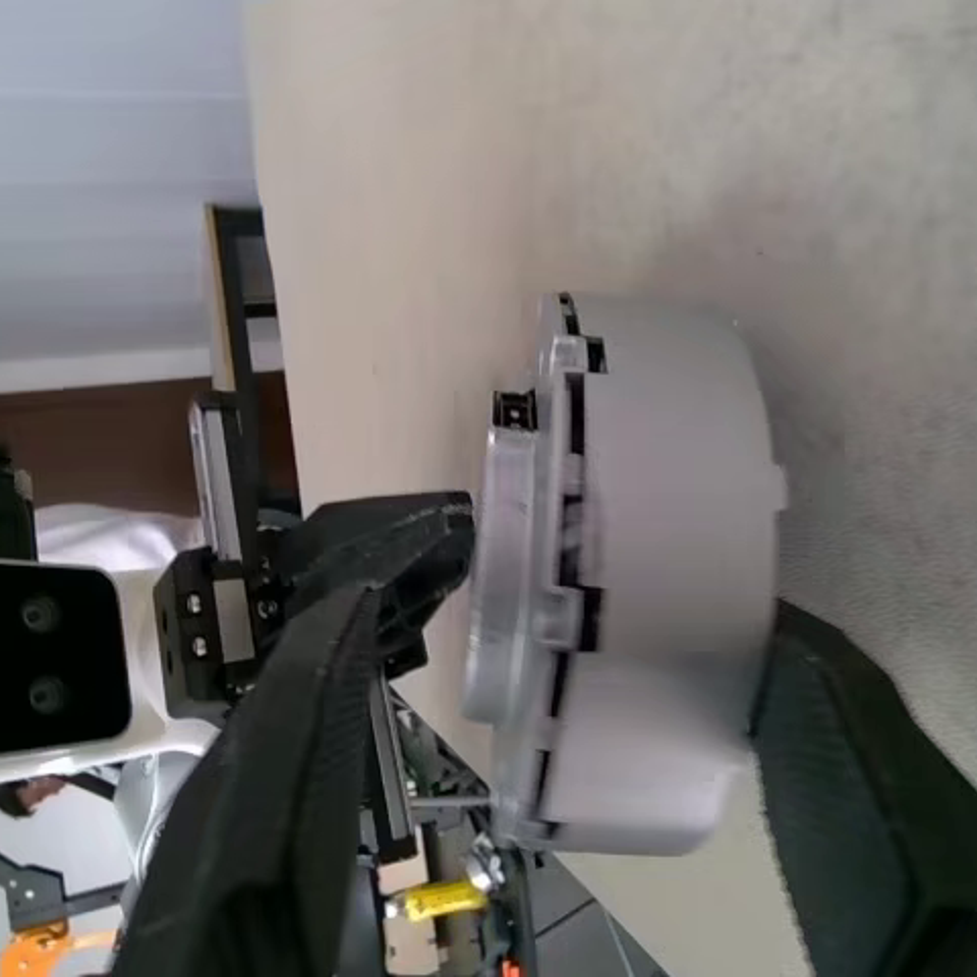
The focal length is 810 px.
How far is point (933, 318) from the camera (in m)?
0.107
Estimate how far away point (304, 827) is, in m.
0.064
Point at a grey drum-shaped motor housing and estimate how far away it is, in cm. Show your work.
Location: (658, 570)
Edges: (474, 563), (774, 594)
Apparent span = sqrt((774 - 474)^2 + (594 - 563)^2) = 302 px
Actual span ≈ 3.3 cm
Depth = focal length * actual span / apparent span = 810 * 3.3 / 302 = 8.9 cm
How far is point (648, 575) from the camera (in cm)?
8.6
